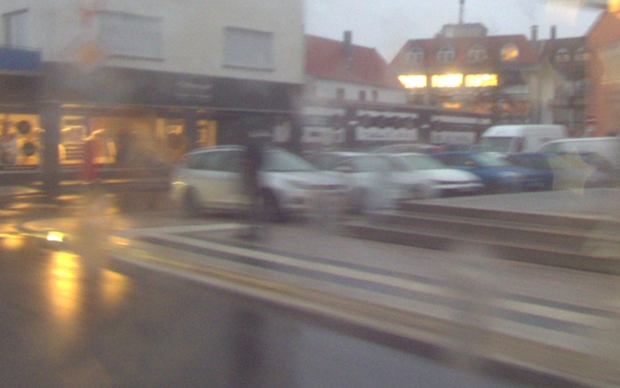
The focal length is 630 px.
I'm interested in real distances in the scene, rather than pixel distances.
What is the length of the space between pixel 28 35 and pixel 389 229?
60.3 ft

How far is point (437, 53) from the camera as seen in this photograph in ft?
246

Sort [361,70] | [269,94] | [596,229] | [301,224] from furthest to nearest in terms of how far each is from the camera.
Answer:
1. [361,70]
2. [269,94]
3. [301,224]
4. [596,229]

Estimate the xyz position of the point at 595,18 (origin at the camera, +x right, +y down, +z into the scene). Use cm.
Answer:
(1584, -938, 3308)

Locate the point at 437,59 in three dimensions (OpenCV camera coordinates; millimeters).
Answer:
(15684, -15946, 75170)

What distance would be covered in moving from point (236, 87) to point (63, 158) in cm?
703

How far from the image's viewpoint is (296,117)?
28.1 m

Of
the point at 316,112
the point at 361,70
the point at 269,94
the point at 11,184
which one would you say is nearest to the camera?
the point at 11,184

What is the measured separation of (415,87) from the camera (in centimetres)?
7694

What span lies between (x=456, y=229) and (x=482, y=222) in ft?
1.29

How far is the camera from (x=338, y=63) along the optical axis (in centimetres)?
5995

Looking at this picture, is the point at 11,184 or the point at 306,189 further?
the point at 11,184

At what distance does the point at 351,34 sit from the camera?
6219 cm

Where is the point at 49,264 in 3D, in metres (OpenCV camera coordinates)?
(-8.80, 2.27, 22.79)

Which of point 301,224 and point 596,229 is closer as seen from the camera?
point 596,229

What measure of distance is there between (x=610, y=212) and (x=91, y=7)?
20.0 m

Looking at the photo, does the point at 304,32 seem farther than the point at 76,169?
Yes

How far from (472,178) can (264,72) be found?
13.3 m

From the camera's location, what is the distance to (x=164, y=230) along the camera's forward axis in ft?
33.8

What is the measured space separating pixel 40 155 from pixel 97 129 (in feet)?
17.4

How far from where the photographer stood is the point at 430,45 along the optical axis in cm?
7645

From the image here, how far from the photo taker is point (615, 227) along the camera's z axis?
7608 millimetres

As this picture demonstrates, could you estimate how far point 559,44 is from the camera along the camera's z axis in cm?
7146
